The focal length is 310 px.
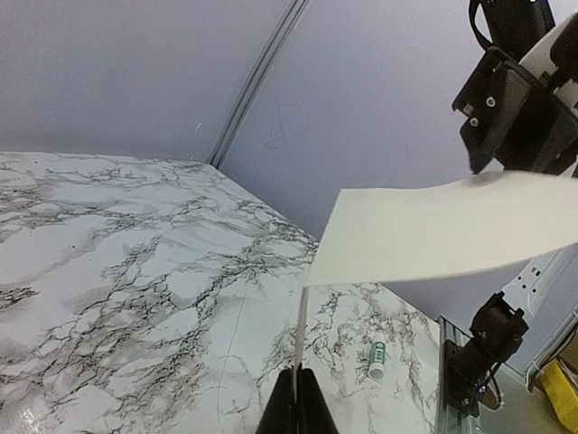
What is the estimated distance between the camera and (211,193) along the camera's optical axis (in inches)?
24.24

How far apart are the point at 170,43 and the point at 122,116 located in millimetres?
178

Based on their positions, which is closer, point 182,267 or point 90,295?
point 90,295

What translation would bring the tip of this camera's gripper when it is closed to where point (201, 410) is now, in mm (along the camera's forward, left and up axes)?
(107, 73, -93)

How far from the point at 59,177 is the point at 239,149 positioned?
0.528 metres

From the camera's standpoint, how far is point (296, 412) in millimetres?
70

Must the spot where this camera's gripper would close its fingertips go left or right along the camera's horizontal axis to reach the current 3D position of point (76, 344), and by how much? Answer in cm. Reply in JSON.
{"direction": "left", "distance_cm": 17.4}

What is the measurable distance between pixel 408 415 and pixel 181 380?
0.258 m

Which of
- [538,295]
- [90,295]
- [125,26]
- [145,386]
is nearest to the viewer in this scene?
[145,386]

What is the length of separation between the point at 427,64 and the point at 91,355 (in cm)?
78.2

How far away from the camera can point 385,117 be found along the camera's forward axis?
65.9 centimetres

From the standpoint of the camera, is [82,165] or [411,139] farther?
[411,139]

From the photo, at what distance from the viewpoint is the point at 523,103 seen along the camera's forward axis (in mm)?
141

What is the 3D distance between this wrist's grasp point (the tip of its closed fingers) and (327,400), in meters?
0.219

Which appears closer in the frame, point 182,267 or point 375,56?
point 182,267

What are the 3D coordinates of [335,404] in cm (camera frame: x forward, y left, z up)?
(26.9, -4.1, -18.2)

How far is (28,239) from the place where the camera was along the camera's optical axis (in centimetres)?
23.8

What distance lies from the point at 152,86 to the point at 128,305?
486 mm

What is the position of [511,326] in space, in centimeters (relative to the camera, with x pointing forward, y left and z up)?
(34.8, -31.4, -15.0)

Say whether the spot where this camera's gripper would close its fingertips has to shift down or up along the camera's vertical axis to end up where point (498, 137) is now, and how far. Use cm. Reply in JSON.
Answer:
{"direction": "up", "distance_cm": 10.0}

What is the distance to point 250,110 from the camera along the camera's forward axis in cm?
80.6

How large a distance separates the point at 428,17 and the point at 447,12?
53mm

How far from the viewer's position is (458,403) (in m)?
0.338

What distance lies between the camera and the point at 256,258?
1.534 feet

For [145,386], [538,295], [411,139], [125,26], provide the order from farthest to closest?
[411,139] > [125,26] > [538,295] > [145,386]

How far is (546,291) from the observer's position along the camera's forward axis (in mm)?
330

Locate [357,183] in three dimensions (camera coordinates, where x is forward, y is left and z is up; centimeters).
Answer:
(70.2, -14.6, 9.4)
